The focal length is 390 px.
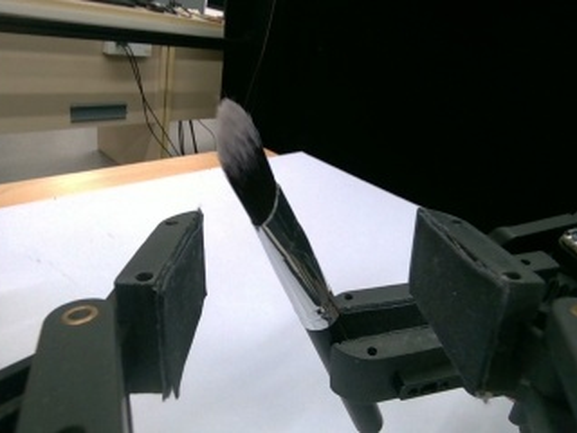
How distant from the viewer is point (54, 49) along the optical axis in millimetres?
1244

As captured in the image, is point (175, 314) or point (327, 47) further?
point (327, 47)

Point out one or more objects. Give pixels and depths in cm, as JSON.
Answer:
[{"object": "brush", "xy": [265, 211], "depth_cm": 8.8}]

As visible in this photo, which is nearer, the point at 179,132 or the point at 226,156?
the point at 226,156

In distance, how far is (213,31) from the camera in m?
1.39

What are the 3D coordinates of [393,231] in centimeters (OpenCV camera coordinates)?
(12.4, 1.8, 46.9)

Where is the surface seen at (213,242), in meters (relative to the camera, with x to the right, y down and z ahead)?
(-0.072, 0.025, 0.375)

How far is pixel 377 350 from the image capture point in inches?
4.68

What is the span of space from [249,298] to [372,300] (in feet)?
0.63

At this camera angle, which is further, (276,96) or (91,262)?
(276,96)

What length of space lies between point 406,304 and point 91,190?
0.42 meters

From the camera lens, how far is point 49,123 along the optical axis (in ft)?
4.42

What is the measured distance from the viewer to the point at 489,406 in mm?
259

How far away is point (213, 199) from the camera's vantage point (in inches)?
17.98

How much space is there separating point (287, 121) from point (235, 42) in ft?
1.33

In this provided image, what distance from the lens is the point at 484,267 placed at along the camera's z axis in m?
0.08

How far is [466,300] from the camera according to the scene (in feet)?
0.26

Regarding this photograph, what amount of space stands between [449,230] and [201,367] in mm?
203
